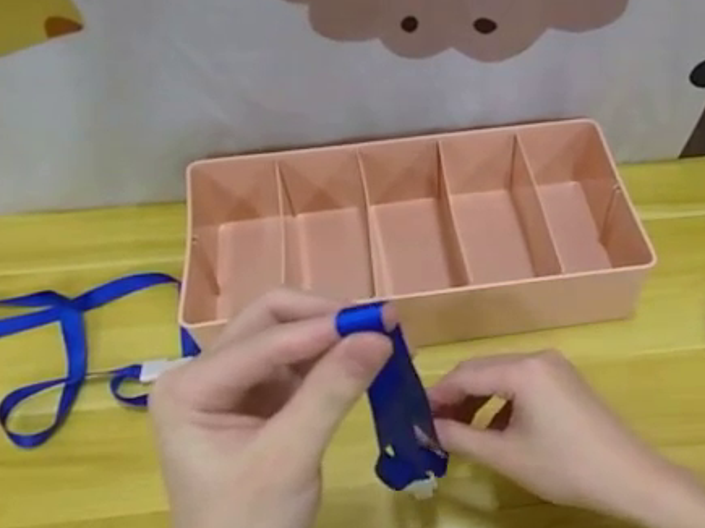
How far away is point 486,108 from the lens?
0.570 metres

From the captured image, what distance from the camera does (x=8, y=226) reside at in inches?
25.76

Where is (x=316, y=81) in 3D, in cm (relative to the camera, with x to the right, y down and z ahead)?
(-2.4, -14.1, 53.8)

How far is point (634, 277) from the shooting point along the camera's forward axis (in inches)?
20.56

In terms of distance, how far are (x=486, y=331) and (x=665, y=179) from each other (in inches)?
9.91

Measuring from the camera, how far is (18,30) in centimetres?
50.4

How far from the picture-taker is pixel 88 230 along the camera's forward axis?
25.78 inches

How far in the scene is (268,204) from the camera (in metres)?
0.625

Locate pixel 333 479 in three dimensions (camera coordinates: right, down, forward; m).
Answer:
(-0.011, 0.148, 0.485)

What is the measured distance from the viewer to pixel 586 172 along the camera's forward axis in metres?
0.621

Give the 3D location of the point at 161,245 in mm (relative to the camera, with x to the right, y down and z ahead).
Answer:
(-152, -17, 642)

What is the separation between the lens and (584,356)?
0.524 m

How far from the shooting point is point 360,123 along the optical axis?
57.9cm
